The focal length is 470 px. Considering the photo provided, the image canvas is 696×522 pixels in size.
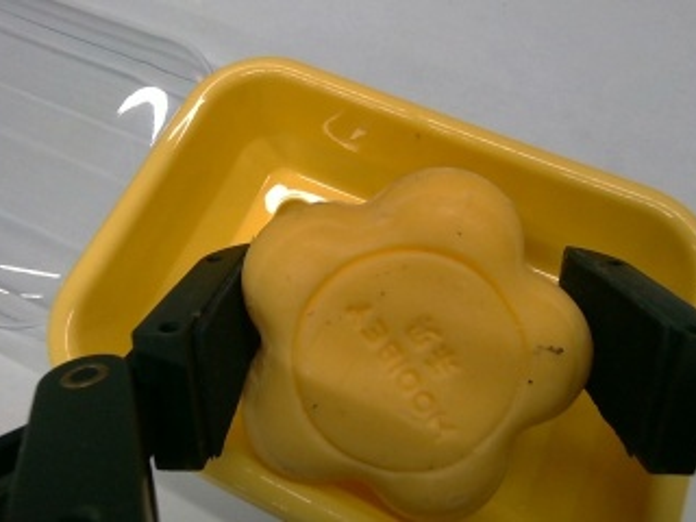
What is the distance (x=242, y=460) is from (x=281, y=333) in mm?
26

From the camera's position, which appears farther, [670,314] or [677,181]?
[677,181]

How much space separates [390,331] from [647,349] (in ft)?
0.128

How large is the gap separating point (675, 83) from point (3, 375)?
0.224m

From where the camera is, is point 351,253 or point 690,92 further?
point 690,92

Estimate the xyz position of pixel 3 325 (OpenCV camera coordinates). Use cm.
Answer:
(-9.9, 1.8, 13.9)

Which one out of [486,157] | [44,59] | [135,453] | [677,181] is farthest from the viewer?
[44,59]

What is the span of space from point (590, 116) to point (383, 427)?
0.428 feet

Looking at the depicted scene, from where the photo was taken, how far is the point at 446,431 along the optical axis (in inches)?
2.75

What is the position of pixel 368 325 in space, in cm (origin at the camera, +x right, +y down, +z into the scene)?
(0.3, 0.9, 6.8)

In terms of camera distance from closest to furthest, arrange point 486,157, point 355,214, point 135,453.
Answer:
point 135,453, point 355,214, point 486,157

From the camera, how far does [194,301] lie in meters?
0.074

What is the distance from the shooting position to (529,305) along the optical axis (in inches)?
2.69

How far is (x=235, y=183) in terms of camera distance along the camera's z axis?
13.0 centimetres

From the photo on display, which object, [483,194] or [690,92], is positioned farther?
[690,92]

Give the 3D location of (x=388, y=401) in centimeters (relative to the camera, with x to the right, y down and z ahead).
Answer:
(0.6, 2.0, 6.8)

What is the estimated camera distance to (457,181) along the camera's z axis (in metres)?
0.073

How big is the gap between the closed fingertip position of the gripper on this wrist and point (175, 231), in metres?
0.057

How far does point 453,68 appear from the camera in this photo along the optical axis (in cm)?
15.8

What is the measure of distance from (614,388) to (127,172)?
0.145 metres

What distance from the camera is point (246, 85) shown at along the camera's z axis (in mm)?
118

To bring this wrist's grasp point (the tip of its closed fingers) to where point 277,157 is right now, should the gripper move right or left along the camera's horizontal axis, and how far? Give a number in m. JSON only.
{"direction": "left", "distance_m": 0.033}

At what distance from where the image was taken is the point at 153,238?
0.368ft

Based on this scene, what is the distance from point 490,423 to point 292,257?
0.134ft

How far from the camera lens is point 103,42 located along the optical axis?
6.66 inches

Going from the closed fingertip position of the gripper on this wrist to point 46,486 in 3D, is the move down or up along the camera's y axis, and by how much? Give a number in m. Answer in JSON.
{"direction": "down", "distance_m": 0.017}

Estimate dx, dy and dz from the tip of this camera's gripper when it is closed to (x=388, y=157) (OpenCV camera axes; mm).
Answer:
(-3, -33, 9)
